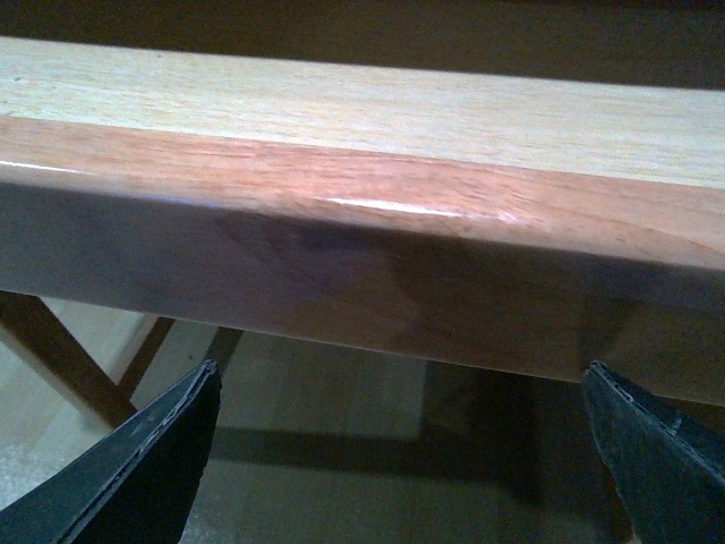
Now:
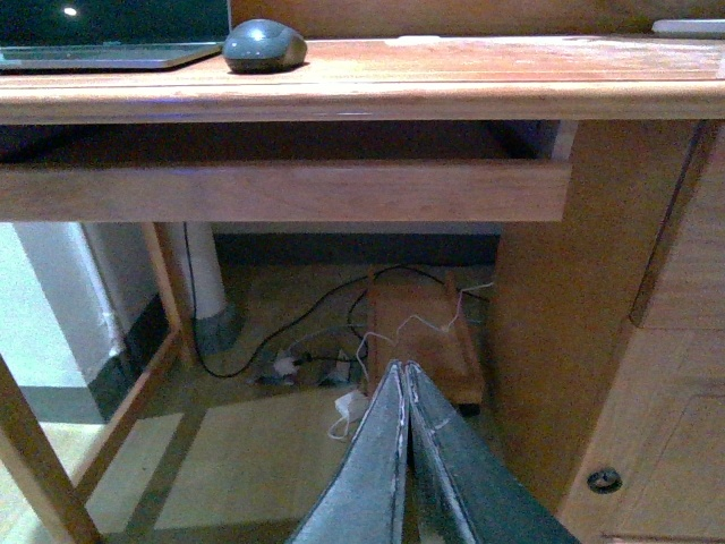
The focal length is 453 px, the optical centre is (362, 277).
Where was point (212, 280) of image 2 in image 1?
hidden
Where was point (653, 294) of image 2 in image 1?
out of view
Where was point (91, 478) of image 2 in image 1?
[137, 364]
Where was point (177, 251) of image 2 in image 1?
hidden
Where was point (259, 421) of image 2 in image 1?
hidden
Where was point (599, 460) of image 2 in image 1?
out of view
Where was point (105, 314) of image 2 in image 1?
hidden
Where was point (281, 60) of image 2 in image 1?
out of view
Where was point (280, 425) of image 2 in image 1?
hidden
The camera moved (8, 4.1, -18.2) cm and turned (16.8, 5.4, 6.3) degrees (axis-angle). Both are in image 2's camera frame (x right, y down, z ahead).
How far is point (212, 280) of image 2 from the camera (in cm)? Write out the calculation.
Match in image 1: hidden, so can't triangulate
Estimated depth ≈ 119.7 cm
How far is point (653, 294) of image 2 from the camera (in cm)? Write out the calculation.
Match in image 1: out of view, so can't triangulate
Estimated depth ≈ 42.2 cm
